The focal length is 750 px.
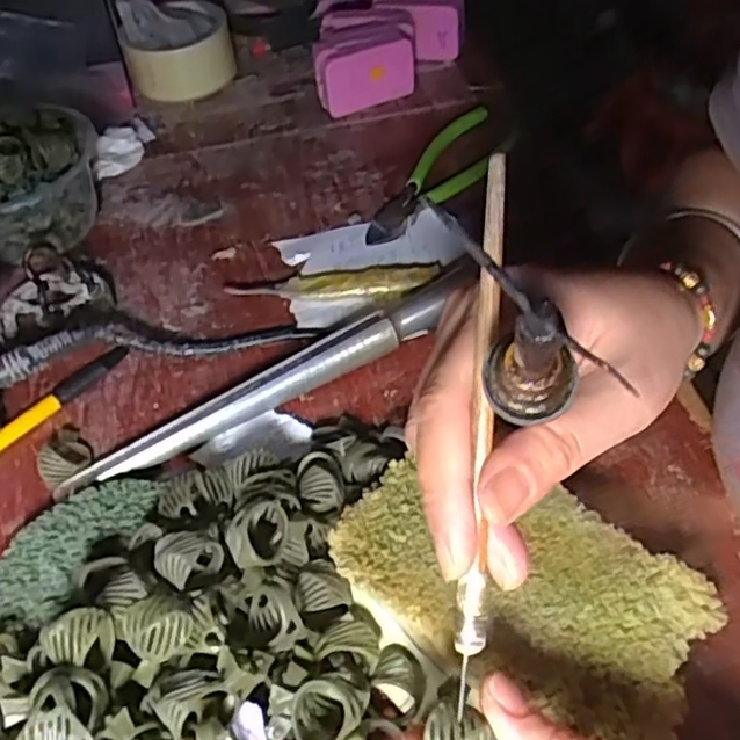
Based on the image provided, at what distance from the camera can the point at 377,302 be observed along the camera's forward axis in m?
0.457

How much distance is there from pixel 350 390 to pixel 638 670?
0.665ft

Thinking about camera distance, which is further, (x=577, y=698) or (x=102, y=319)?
(x=102, y=319)

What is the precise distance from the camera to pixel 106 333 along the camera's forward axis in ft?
1.351

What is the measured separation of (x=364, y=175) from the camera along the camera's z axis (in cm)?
54.9

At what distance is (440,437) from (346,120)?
1.449 ft

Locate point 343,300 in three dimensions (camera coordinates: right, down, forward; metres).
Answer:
(-0.016, -0.042, 0.455)

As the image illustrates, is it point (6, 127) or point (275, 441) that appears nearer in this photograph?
point (275, 441)

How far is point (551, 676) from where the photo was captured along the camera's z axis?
0.268 meters

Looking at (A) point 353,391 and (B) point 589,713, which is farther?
(A) point 353,391

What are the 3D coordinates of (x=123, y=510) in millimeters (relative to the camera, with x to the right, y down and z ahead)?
(-113, 65, 346)

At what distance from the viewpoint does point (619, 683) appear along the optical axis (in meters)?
0.268

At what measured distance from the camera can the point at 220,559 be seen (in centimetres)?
31.0

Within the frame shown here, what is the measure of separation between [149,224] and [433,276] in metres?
0.210

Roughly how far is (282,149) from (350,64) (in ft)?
0.272

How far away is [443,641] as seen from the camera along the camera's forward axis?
27.6cm

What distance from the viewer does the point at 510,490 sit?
0.687ft

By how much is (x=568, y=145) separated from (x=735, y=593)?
1.759 metres

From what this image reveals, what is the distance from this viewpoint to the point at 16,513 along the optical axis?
0.377 metres

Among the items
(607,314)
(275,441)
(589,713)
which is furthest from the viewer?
(275,441)

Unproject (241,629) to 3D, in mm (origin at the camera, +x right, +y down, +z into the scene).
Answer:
(-50, 102, 296)

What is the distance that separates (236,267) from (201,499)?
0.192m

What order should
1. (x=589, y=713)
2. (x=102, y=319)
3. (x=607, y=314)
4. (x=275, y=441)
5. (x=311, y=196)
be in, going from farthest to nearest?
(x=311, y=196), (x=102, y=319), (x=275, y=441), (x=589, y=713), (x=607, y=314)
